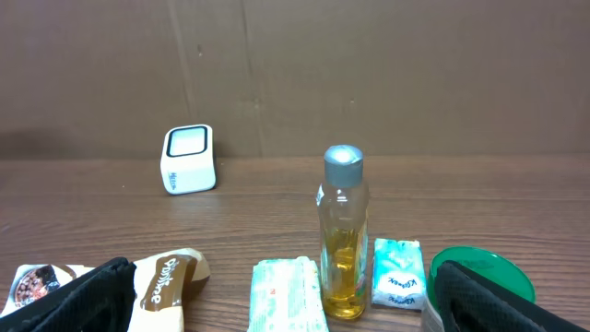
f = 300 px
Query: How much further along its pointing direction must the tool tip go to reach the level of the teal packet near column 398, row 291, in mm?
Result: 138 millimeters more.
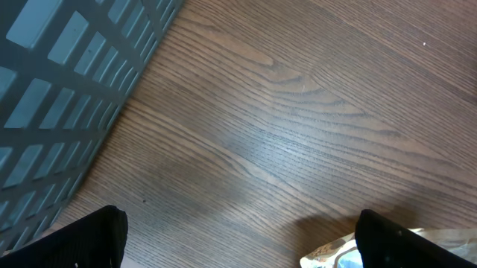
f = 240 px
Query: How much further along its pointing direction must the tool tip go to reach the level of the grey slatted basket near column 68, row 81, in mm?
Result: 70 millimeters more.
